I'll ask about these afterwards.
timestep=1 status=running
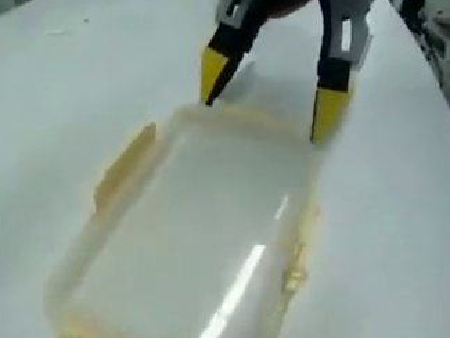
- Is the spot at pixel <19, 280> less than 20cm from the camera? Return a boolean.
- true
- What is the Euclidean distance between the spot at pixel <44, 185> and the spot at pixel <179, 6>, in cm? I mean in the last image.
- 44.5cm
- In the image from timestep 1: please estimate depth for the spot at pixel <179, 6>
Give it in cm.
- 48.2cm
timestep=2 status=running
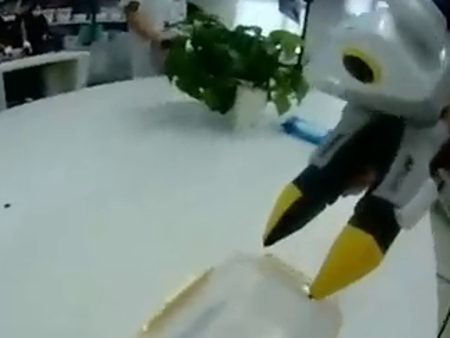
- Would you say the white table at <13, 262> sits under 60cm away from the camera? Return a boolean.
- true
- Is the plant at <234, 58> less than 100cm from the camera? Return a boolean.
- true
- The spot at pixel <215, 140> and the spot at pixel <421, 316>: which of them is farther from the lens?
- the spot at pixel <215, 140>
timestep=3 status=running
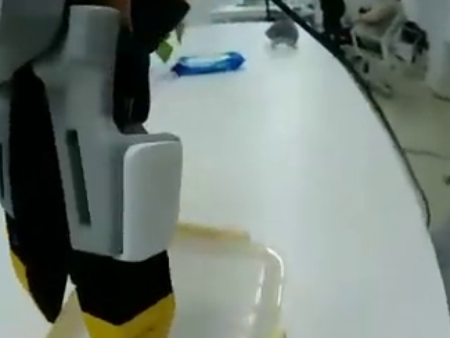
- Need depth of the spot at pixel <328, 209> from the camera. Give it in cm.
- 28.0cm
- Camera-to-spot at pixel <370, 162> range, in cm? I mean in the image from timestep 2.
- 20.4cm
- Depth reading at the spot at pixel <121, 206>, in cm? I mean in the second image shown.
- 38.0cm
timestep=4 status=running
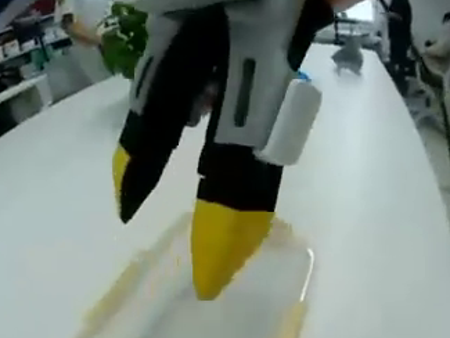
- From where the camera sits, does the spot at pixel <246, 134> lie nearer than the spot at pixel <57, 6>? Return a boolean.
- true
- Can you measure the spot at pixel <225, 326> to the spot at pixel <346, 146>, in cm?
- 35.3cm
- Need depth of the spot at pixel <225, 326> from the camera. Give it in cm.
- 20.4cm
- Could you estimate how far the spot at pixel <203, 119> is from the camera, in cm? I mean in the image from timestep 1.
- 22.3cm
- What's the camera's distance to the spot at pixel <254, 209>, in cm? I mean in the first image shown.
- 16.8cm
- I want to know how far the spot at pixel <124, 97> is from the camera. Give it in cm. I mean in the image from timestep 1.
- 24.2cm
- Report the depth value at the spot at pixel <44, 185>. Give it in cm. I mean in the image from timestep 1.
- 16.8cm
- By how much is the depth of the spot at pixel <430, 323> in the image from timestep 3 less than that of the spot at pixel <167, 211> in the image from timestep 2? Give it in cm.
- 21.6cm
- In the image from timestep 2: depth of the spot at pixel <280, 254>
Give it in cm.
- 34.6cm
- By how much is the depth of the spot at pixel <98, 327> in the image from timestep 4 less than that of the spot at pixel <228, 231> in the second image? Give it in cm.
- 16.4cm
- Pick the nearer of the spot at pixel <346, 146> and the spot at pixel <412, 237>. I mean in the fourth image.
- the spot at pixel <412, 237>
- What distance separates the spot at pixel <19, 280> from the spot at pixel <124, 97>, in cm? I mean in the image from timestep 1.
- 17.3cm
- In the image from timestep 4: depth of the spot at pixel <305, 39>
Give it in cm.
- 9.8cm
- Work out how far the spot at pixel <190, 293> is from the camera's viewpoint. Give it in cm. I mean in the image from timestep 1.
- 12.9cm
